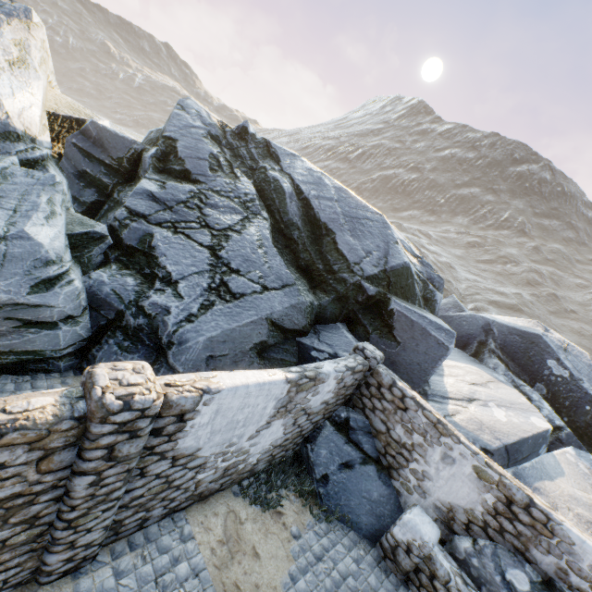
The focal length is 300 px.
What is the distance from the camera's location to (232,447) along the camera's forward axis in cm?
537

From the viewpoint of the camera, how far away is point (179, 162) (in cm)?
1038

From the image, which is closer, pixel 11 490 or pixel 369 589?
pixel 11 490

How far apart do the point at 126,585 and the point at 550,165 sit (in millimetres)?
103131

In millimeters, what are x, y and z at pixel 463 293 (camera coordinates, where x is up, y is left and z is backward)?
(268, -19444, -34281)

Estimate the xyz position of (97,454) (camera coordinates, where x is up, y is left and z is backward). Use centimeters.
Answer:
(-173, 216, -322)

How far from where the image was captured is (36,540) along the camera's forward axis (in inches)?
140

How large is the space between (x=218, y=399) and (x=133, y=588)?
301cm

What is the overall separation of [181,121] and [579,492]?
17.4 metres

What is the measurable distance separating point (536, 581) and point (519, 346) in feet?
34.0

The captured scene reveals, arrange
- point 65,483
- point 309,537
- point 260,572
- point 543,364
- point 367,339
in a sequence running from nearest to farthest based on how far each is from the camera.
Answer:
point 65,483 → point 260,572 → point 309,537 → point 367,339 → point 543,364

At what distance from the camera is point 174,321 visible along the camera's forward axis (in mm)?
6711

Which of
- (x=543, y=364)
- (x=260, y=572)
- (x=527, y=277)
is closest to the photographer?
(x=260, y=572)

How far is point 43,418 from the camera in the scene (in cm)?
281

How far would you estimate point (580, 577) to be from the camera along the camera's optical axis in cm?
519

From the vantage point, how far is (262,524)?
19.4 ft

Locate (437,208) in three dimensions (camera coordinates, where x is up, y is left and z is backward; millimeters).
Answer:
(20192, -32585, -68375)

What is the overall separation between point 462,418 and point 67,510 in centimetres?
928

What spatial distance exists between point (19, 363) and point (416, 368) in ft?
33.9

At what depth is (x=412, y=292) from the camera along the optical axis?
1212 cm

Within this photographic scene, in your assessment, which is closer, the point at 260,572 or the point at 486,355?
the point at 260,572

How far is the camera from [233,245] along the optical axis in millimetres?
8617
